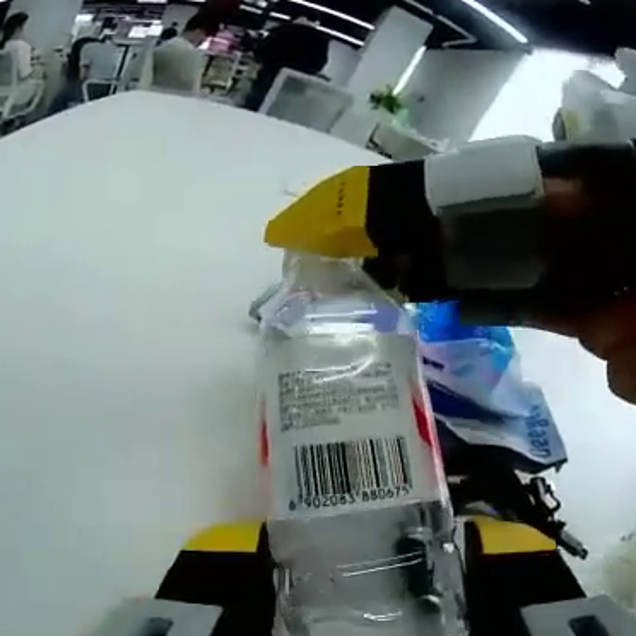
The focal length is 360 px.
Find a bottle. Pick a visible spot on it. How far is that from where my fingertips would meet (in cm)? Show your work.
Where the fingertips would meet: at (350, 507), depth ~ 12.4 cm
Bottle: at (359, 527), depth ~ 9.1 cm
Ahead = object depth - fingertip depth = 9.1 - 12.4 = -3.3 cm
Right of the fingertips ~ 0.3 cm
Down from the fingertips ~ -0.8 cm
Distance = sqrt(ahead**2 + right**2 + down**2) = sqrt((-3.3)**2 + 0.3**2 + (-0.8)**2) = 3.4 cm
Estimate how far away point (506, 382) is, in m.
0.214
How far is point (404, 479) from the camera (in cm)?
9.8
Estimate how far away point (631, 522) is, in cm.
24.3
